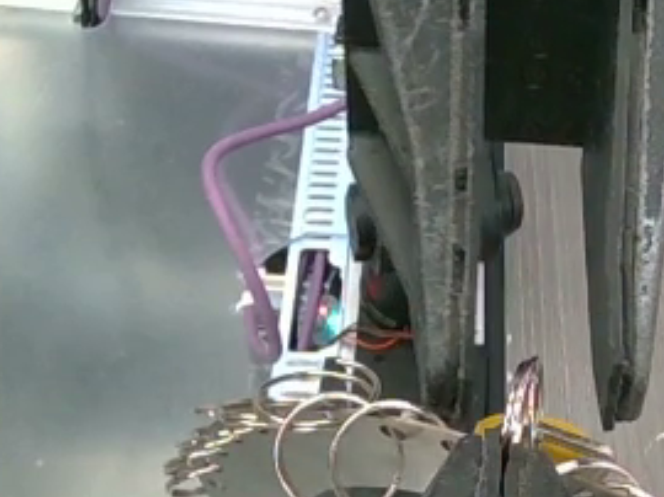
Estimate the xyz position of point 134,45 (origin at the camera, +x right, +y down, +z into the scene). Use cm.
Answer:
(-14.2, -14.8, 77.1)

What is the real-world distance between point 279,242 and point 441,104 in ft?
1.60

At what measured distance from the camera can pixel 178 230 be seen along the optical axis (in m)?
0.66

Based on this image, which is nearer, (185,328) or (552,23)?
(552,23)

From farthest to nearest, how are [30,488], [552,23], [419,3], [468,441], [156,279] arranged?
[156,279] → [30,488] → [552,23] → [419,3] → [468,441]

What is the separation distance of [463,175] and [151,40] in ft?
2.12

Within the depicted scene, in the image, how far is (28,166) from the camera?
0.70 m

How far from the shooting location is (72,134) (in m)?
0.71

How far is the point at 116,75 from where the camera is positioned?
2.467 feet

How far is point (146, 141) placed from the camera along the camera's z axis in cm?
70.9

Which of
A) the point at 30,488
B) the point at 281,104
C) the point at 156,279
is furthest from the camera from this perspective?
the point at 281,104

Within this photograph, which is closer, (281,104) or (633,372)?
(633,372)

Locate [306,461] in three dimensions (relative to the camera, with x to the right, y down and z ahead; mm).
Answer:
(-4, 37, 169)

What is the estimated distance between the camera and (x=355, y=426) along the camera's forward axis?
0.16 metres

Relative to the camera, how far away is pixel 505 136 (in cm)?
22.0

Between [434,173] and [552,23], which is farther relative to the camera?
[552,23]

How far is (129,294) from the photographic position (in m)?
0.63

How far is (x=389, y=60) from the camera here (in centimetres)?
16.7

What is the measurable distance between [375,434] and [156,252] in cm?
50.0

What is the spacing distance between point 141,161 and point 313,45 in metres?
0.17

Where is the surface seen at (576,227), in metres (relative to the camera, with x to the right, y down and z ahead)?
(0.168, -0.015, 0.652)

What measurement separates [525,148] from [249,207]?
201mm
